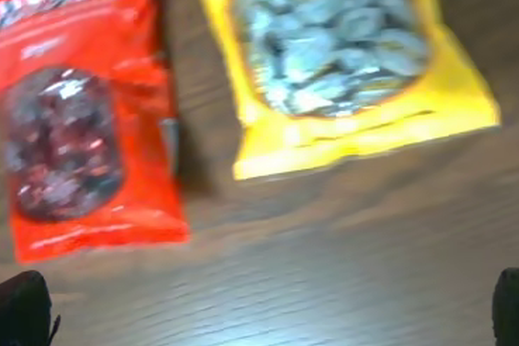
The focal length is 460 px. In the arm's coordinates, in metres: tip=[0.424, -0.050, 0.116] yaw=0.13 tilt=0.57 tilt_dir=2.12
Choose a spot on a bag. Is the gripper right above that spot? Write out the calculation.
Bag: at (357, 83)
Where the gripper would land: (332, 235)
Offset right in the image ≈ 0.014 m
Offset up in the image ≈ 0.068 m
Image right, in the arm's axes = (cos(yaw), sin(yaw)) = (cos(0.13), sin(0.13)) = (0.992, 0.130)
Image up, in the arm's axes = (-sin(yaw), cos(yaw)) = (-0.130, 0.992)
Move = offset right × image right + offset up × image up = 0.014 × (0.992, 0.130) + 0.068 × (-0.130, 0.992) = (0.005, 0.069) m
New position = tip + move = (0.424, -0.050) + (0.005, 0.069) = (0.429, 0.019) m
Length of the move = √(0.005² + 0.069²) = 0.069 m
Lined up (within 0.02 m)? 0.069 ≥ 0.02, so no
